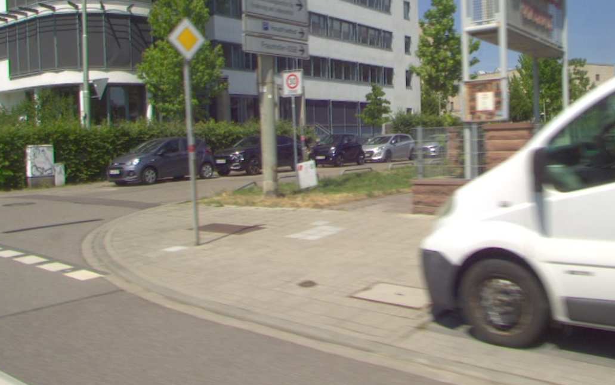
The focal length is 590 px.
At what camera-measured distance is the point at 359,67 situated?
47.0 meters

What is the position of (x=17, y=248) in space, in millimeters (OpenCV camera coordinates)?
(-4135, 758, 8808)

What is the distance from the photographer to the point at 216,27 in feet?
115

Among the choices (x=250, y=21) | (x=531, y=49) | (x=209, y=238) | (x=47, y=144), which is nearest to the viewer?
(x=209, y=238)

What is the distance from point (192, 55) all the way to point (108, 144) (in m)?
14.2

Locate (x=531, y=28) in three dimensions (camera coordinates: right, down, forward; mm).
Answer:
(4350, -3060, 10914)

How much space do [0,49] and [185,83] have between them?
11.2 m

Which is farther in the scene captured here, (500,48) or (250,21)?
(250,21)

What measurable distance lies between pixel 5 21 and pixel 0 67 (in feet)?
7.48

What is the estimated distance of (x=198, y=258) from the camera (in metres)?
7.61

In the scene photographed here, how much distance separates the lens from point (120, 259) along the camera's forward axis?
7735mm

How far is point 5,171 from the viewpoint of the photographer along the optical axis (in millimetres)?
19290

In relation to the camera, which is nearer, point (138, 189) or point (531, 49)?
point (531, 49)

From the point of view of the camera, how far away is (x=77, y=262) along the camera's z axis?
7720 mm

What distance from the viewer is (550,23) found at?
11271 millimetres

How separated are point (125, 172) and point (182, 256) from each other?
11975mm

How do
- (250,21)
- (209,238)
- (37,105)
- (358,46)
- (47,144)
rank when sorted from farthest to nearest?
(358,46)
(37,105)
(47,144)
(250,21)
(209,238)

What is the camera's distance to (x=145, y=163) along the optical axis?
19.1 meters

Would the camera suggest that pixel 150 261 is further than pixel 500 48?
No

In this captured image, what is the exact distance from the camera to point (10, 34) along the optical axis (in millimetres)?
29589

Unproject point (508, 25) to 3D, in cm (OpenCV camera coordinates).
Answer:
(325, -258, 910)

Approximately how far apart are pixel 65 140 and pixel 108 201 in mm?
6836

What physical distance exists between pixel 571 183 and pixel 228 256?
4753mm
